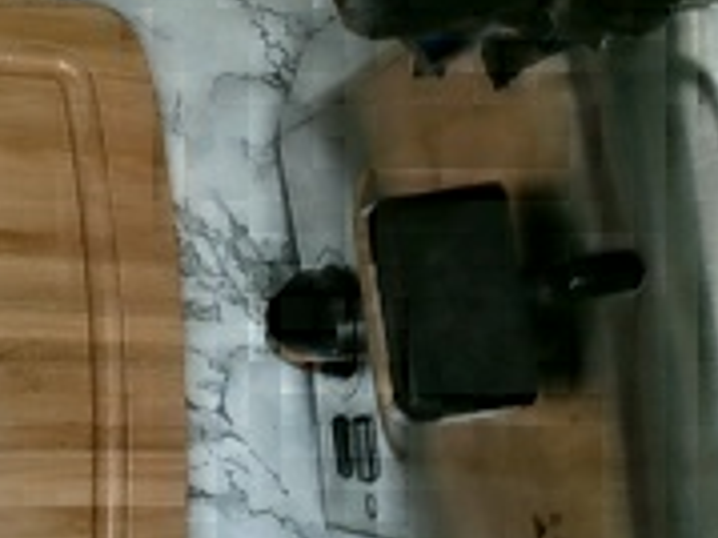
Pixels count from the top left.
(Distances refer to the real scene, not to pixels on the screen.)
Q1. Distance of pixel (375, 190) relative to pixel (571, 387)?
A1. About 8.5 cm.

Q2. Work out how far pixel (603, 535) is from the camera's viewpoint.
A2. About 21.8 cm from the camera.

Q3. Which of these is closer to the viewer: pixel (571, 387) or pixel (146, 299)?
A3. Pixel (571, 387).

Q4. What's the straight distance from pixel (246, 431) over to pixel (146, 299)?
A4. roughly 5.3 cm

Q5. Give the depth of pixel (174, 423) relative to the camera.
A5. Approximately 33.3 cm.

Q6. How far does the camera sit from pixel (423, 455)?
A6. I'd say 27.5 cm.

